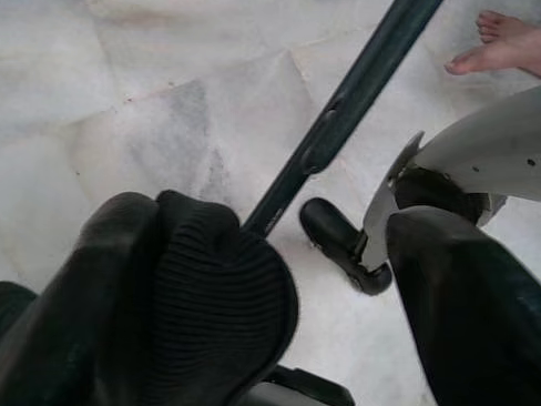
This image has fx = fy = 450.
the black knit cloth at 183,321 camera distance - 7.5 cm
the point at 105,13 to the black knit cloth at 183,321 straight line - 81.0 cm
the point at 326,356 distance from viewpoint - 70.1 cm
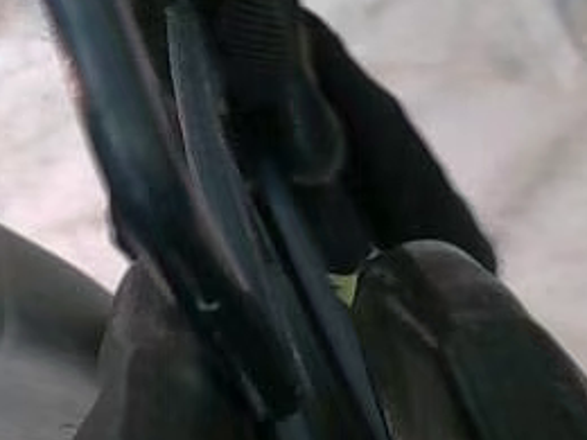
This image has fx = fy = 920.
the point at 472,407 camera distance - 6.7 cm
the point at 563,425 to the point at 439,353 straight line - 1.1 cm
the point at 563,425 distance from viewpoint - 6.5 cm
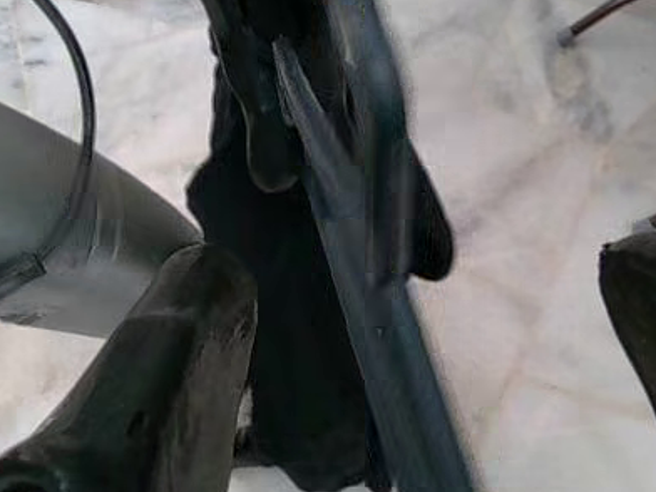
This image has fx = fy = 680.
the point at 620,440 camera distance - 75.9 cm
the point at 620,440 to the point at 615,297 straight line - 75.8 cm
the point at 497,96 distance from viewpoint - 106.7 cm
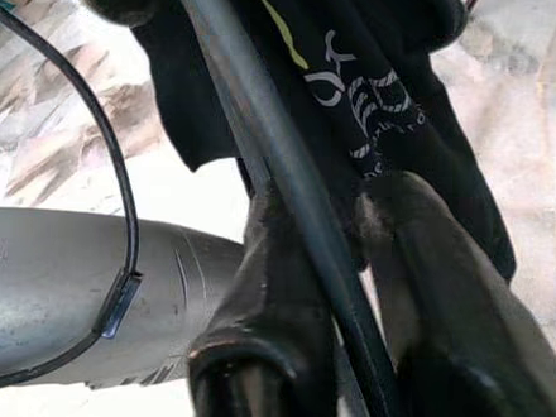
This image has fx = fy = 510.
the point at 216,24 camera distance - 7.4 cm
the point at 502,110 to the point at 538,9 straight line - 25.7 cm
the point at 502,110 distance from viewpoint - 91.1 cm
